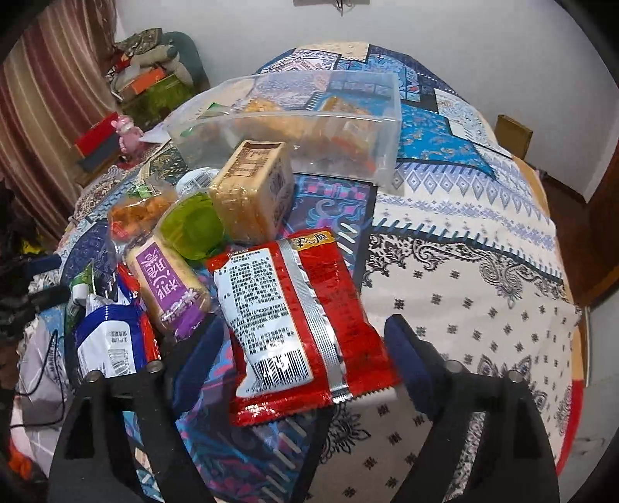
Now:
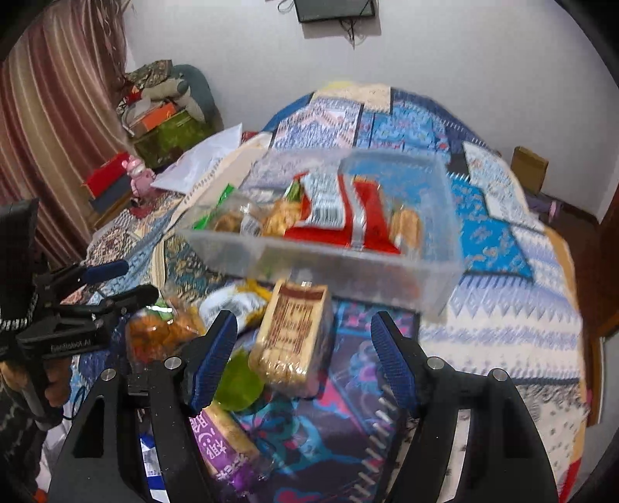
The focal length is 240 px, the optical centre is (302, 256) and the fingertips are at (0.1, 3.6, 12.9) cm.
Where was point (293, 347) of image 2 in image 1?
[248, 173]
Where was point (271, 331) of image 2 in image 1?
[232, 166]
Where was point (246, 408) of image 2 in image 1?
[202, 256]
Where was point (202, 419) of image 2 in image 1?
[161, 264]
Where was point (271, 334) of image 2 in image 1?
[232, 167]
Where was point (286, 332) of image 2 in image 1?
[245, 165]
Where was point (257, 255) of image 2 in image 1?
[232, 143]
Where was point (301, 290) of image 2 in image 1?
[262, 144]
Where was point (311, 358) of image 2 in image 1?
[264, 182]
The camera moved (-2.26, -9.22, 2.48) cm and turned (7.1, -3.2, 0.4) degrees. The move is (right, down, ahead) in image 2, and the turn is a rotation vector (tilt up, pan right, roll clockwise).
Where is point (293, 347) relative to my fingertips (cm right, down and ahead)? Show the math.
Match in image 1: (248, 173)
Lens distortion: small
With the camera's turn undone = (248, 173) rotated by (-7.1, 3.2, -0.4) degrees = (263, 206)
Shift in y = 206 - 347 = -141 px
Pixels from centre = 206 - 256 = -50 px
Depth = (focal length * move down - pixels from centre * move ahead) / shift = (240 * (-9.22) - (-50) * 2.48) / (-141) = (-2212.8 - (-124)) / (-141) = -2088.8 / (-141) = 14.8 cm
Right of the camera: about -0.6 cm
Down from the camera: about 5.9 cm
Offset = (right, down, depth) - fingertips = (-0.6, 5.9, 14.8) - (0.1, 3.6, 12.9) = (-0.7, 2.3, 1.9) cm
If I closed now, would that point be between the fingertips? no
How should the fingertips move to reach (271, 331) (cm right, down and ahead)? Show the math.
Match in image 1: (232, 166)
Lens distortion: too large to triangulate
Depth: about 14.6 cm
Right of the camera: about -2.0 cm
Down from the camera: about 4.7 cm
Offset = (right, down, depth) - fingertips = (-2.0, 4.7, 14.6) - (0.1, 3.6, 12.9) = (-2.1, 1.1, 1.7) cm
If I closed now, would that point be between the fingertips? maybe
